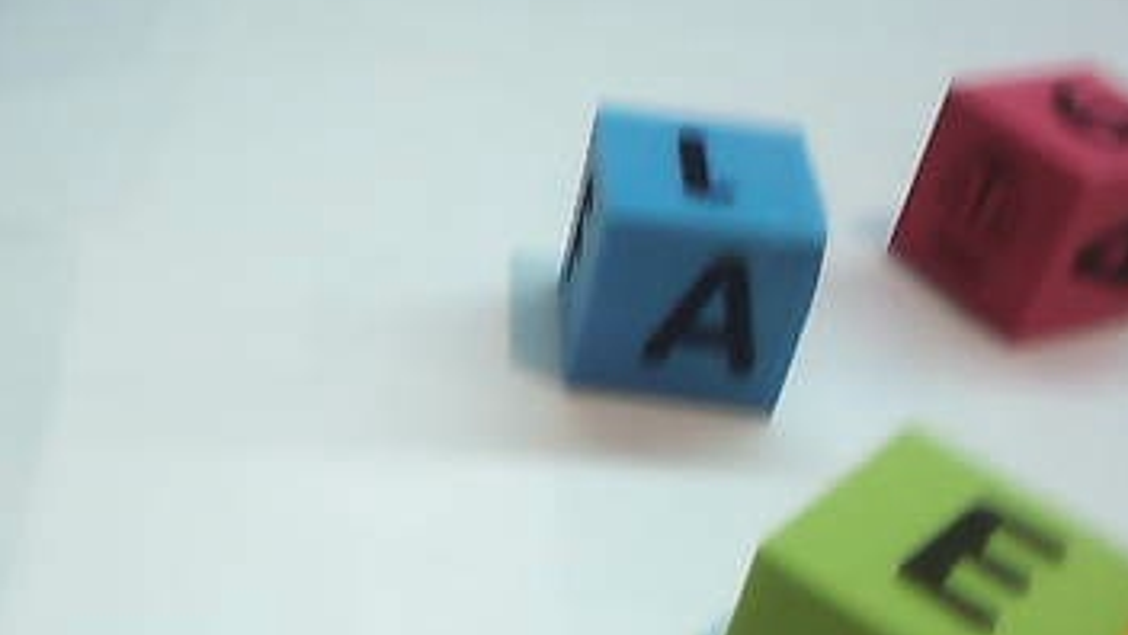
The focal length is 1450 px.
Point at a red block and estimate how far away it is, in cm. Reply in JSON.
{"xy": [1062, 190], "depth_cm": 36.0}
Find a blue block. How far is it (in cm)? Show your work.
Location: (696, 242)
Opposite edges: (674, 397), (712, 124)
Span in the image = √((712 - 674)² + (397 - 124)²) = 276 px
True span ≈ 6.7 cm
Depth = focal length × true span / span in the image = 1450 × 6.7 / 276 = 35.2 cm
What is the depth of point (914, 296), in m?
0.399
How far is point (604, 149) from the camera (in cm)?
34.2
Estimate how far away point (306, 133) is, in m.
0.439
